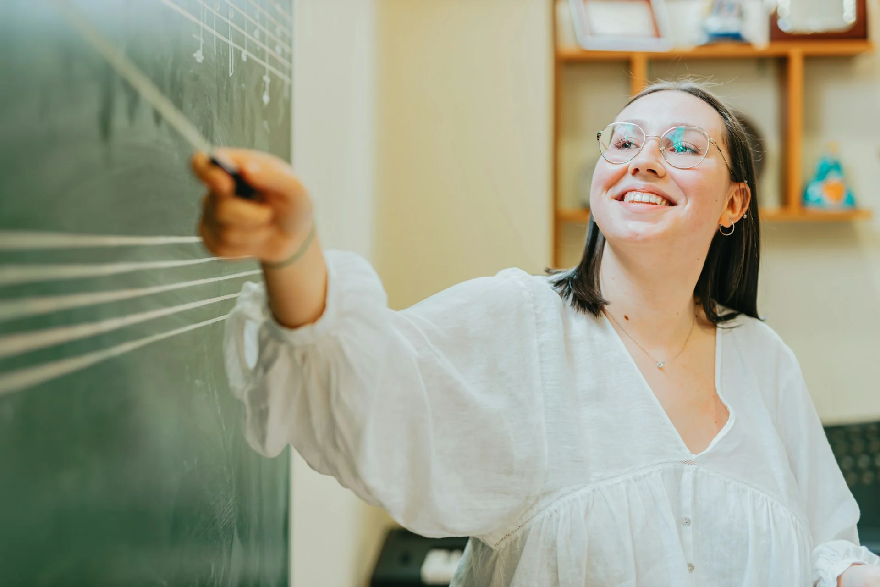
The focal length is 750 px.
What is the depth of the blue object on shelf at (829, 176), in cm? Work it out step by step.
Opposite edges: (830, 142), (830, 210)
Actual span ≈ 25.7 cm
Span in pixels = 210 - 142 = 68 px
Depth = focal length · actual span / span in pixels = 750 · 25.7 / 68 = 283.5 cm
